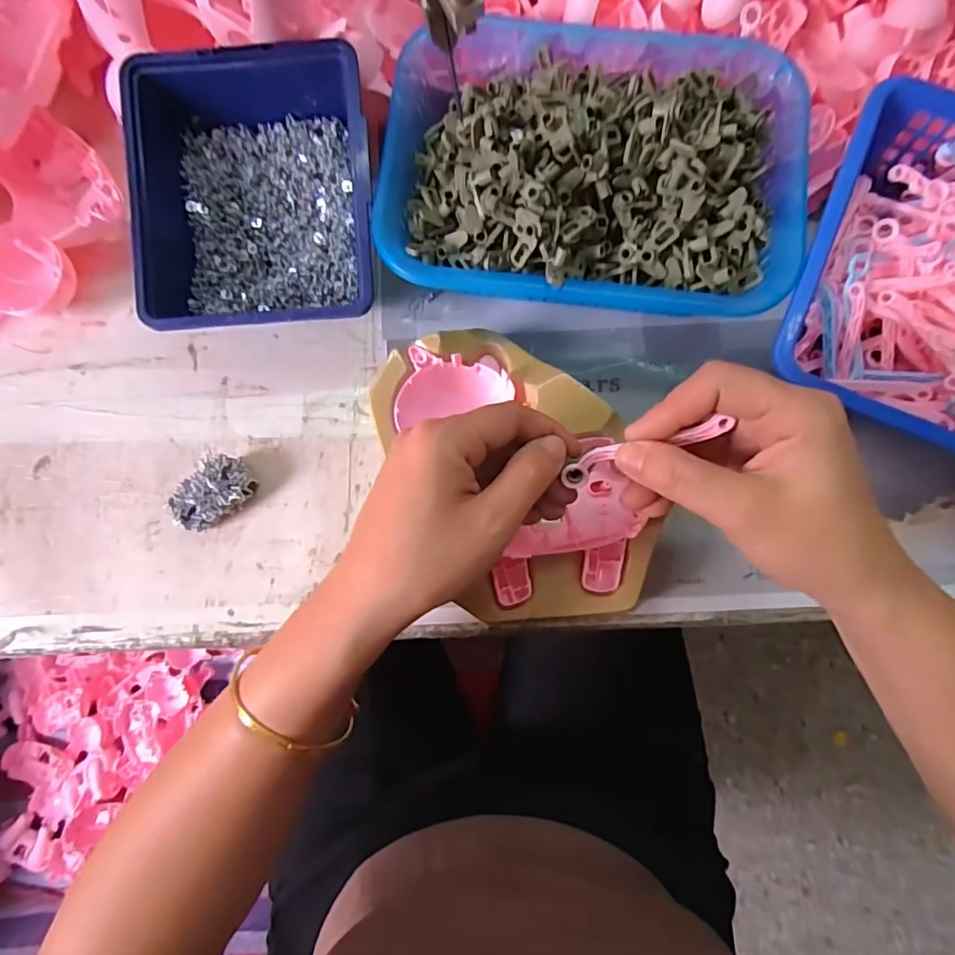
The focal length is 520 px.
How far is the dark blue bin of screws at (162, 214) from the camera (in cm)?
34.0
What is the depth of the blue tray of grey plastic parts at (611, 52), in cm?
32.2
